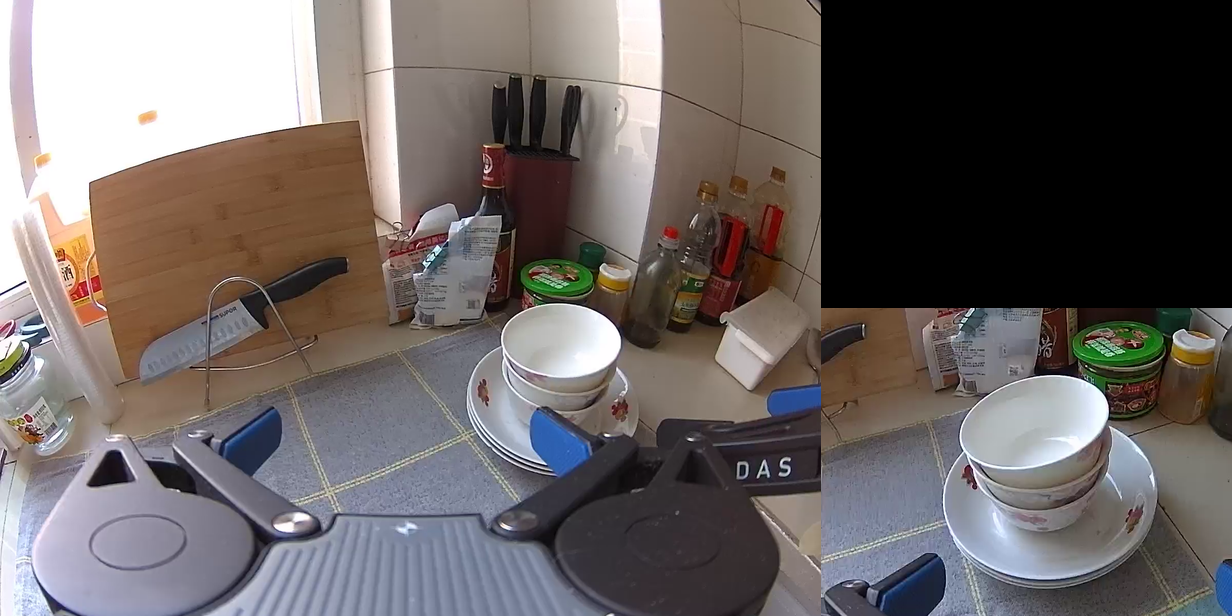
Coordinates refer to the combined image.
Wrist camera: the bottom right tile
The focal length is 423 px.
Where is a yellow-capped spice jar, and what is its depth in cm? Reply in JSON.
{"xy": [1190, 375], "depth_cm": 43.9}
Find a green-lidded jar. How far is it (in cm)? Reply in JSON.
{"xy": [1119, 347], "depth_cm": 44.6}
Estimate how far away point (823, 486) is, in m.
0.41
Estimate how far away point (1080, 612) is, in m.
0.32
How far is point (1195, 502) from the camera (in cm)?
39.6
